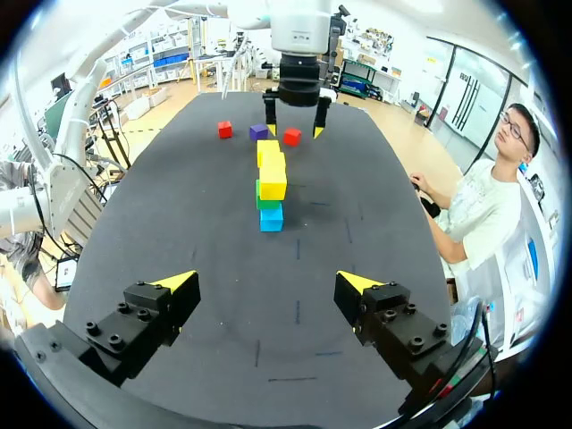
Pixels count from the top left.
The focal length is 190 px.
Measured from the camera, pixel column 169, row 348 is 15.8 cm away.
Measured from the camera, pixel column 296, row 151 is 40.0 cm away.
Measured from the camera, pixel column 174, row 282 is 8.6 cm away.
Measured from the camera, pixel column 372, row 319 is 6.0 cm away.
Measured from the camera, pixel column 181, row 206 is 29.1 cm away.
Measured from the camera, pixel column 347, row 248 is 26.3 cm away.
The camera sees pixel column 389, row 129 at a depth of 211.8 cm.
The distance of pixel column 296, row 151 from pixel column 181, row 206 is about 26.1 cm.
